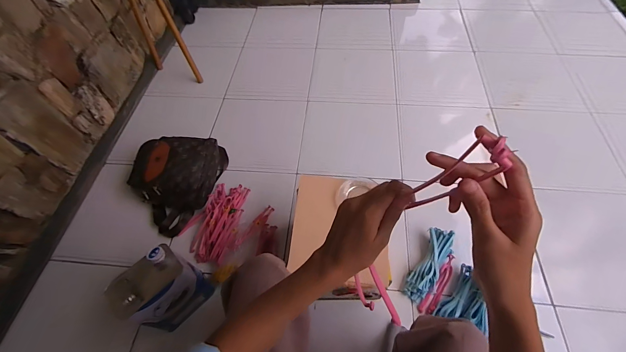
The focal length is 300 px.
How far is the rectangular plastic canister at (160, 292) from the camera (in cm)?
78.4
